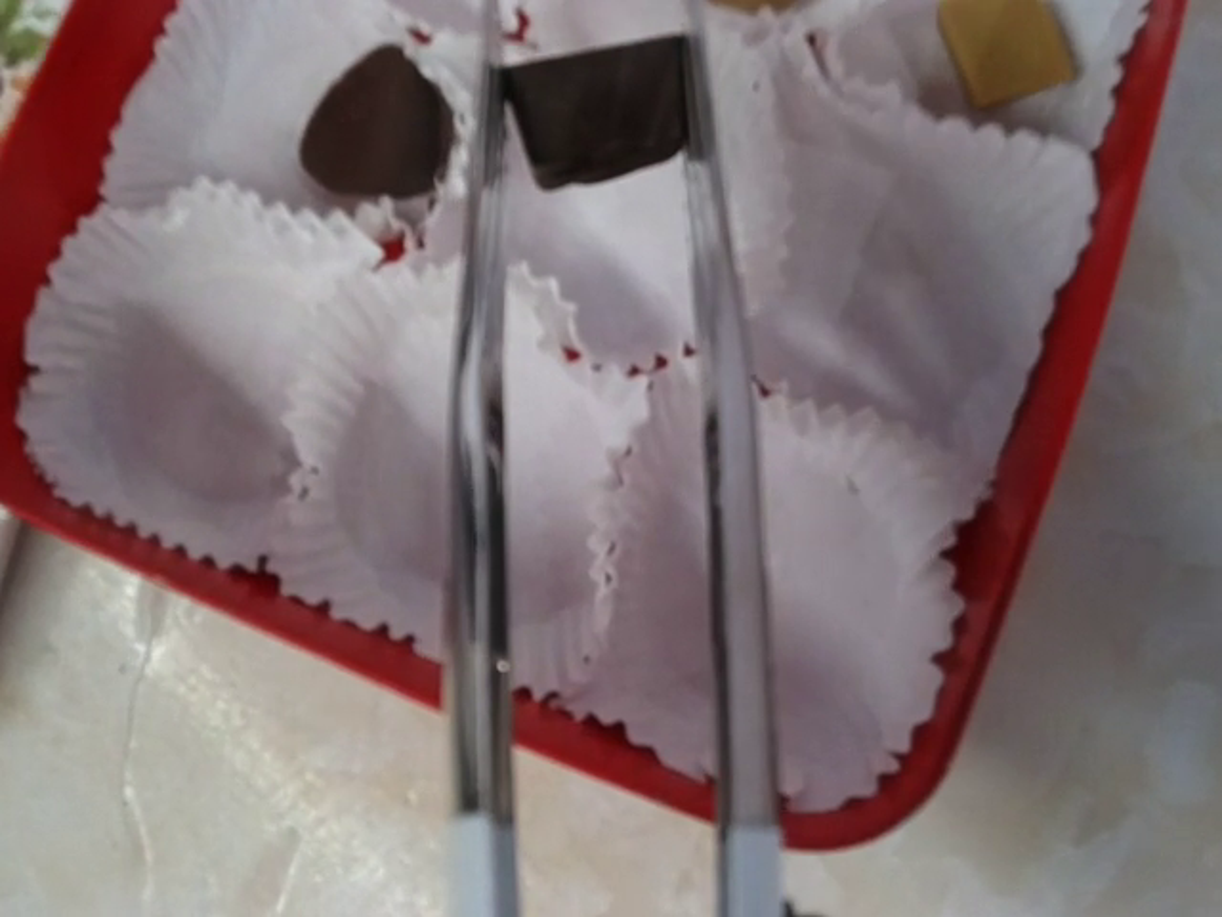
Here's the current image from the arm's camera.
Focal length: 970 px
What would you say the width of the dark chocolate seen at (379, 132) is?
2.8 cm
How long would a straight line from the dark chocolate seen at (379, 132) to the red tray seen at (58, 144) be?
6.2 cm
